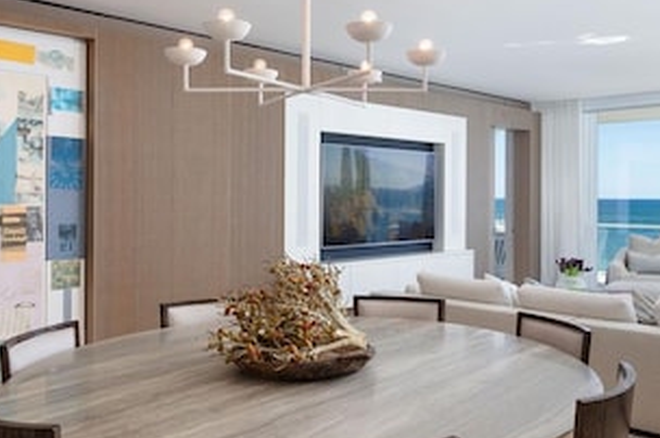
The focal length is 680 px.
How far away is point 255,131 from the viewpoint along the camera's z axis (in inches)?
220

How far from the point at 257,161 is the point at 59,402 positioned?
3852mm

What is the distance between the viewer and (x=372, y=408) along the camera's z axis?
1.82 metres

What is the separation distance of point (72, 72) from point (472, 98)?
4706 mm

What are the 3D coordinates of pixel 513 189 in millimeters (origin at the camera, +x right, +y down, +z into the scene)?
(2488, -406, 9132)

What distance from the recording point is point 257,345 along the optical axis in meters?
2.08

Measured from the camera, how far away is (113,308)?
4.76 m

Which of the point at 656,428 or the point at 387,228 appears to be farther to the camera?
the point at 387,228

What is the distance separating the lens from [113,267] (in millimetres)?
4754

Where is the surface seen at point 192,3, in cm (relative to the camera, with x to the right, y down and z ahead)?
(-90, -143, 451)

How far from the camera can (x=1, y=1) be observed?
434cm

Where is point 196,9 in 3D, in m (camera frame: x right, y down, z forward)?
(-0.91, -1.44, 4.68)

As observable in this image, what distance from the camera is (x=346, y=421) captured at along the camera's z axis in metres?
1.72

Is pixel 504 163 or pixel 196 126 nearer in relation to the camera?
pixel 196 126

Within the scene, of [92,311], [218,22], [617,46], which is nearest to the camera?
[218,22]

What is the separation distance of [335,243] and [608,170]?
4.41m

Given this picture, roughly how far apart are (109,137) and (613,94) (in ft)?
20.5

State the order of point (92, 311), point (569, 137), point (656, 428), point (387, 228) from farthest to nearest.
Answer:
point (569, 137) → point (387, 228) → point (92, 311) → point (656, 428)

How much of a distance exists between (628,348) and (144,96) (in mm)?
3531

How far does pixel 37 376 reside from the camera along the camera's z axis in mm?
2161

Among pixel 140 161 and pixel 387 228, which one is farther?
pixel 387 228

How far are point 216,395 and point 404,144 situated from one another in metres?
5.39

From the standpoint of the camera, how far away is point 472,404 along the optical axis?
1.85 meters
